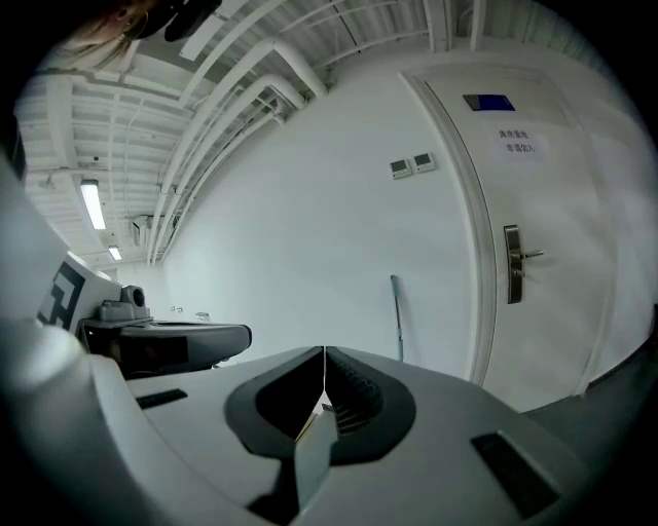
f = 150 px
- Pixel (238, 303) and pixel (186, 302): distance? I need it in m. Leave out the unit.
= 2.039
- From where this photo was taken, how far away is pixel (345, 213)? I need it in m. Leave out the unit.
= 0.766
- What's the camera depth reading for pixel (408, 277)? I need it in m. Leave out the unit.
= 0.663
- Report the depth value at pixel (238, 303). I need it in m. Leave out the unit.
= 1.291
